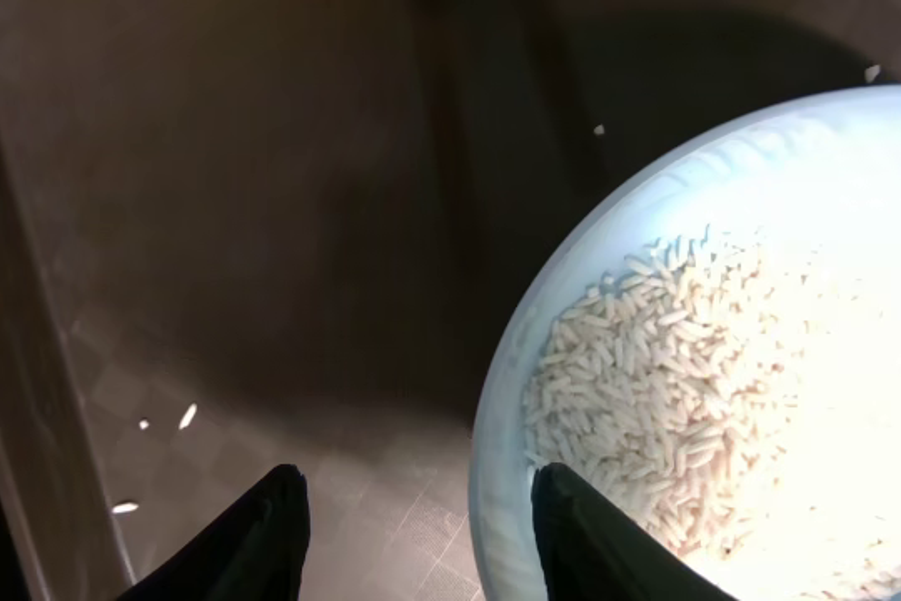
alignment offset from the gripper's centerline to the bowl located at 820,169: 3.4 inches right and 1.9 inches up
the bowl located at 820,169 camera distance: 4.5 inches
